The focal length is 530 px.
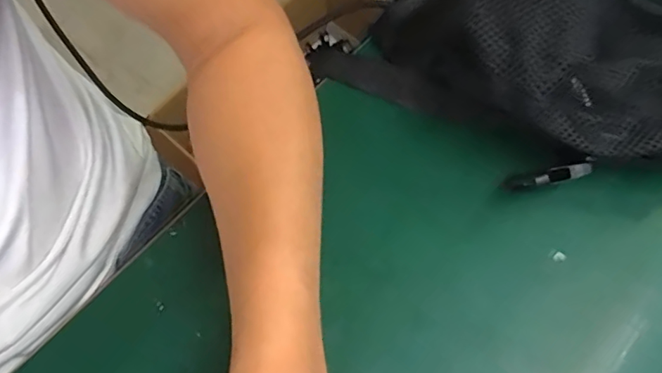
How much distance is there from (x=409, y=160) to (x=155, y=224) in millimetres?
216

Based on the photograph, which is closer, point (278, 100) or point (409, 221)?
point (278, 100)

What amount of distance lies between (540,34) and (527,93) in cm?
3.5

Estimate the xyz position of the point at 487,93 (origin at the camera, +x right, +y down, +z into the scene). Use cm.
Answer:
(9.8, -5.7, 33.2)

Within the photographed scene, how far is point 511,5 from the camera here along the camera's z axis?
1.020ft

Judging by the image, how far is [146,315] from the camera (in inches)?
12.00

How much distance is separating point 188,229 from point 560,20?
25.1 centimetres

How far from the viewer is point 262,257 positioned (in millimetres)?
242

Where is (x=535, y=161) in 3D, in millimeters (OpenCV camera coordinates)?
(129, -16, 337)

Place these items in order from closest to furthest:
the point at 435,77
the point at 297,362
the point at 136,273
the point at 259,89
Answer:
the point at 297,362
the point at 259,89
the point at 136,273
the point at 435,77

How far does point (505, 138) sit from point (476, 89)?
3.8 cm

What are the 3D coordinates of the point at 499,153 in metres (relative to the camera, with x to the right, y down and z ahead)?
(0.109, -0.021, 0.347)

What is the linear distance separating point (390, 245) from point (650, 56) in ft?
0.631

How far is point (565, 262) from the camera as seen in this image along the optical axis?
32.2 cm

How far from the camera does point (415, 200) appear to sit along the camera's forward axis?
0.341 meters

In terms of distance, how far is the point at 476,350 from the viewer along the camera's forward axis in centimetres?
29.9

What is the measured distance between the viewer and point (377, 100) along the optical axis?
0.370 meters

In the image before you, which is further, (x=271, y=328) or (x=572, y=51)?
(x=572, y=51)

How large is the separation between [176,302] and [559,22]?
0.274 metres

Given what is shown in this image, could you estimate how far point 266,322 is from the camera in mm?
226

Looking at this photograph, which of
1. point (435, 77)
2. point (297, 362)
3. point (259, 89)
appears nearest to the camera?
point (297, 362)

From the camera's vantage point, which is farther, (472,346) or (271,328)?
(472,346)

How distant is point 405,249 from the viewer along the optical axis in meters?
0.328
